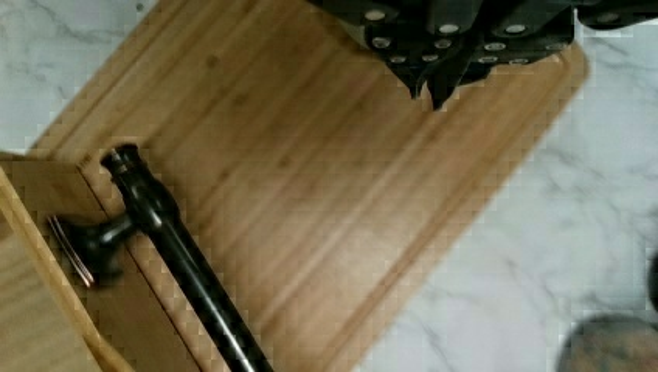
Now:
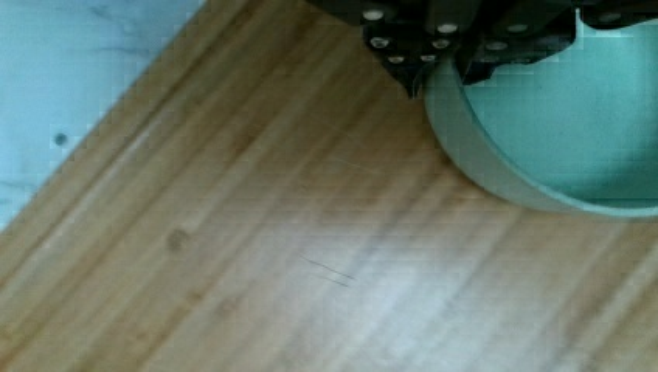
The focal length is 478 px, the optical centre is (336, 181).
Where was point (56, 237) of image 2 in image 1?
[145, 59]
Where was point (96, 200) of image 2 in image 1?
[168, 40]
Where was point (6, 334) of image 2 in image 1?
[117, 110]
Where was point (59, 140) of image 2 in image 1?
[141, 10]
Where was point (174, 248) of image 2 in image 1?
[211, 68]
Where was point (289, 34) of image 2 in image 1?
out of view
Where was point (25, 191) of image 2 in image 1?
[121, 38]
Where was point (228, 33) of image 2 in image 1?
out of view
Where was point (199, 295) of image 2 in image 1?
[224, 93]
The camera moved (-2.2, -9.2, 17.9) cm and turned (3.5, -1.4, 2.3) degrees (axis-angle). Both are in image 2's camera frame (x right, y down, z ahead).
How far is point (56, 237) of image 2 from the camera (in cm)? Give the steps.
Match in image 1: (145, 59)
Lens distortion: small
With the camera's turn undone = (145, 59) rotated by (-3.5, 1.4, -2.3) degrees = (157, 98)
Shift in y = 98 - 237 = -139 px
Pixels from centre = 98 - 181 = -83 px
Depth = (focal length × move down - pixels from centre × move ahead) / shift = (478 × (-9.2) - (-83) × 17.9) / (-139) = (-4397.6 - (-1485.7)) / (-139) = -2911.9 / (-139) = 20.9 cm
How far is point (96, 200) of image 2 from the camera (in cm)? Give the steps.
Match in image 1: (168, 40)
Lens distortion: small
With the camera's turn undone = (168, 40) rotated by (-3.5, 1.4, -2.3) degrees = (179, 79)
Shift in y = 79 - 200 = -121 px
Pixels from centre = 79 - 181 = -102 px
Depth = (focal length × move down - pixels from centre × move ahead) / shift = (478 × (-9.2) - (-102) × 17.9) / (-121) = (-4397.6 - (-1825.8)) / (-121) = -2571.8 / (-121) = 21.3 cm
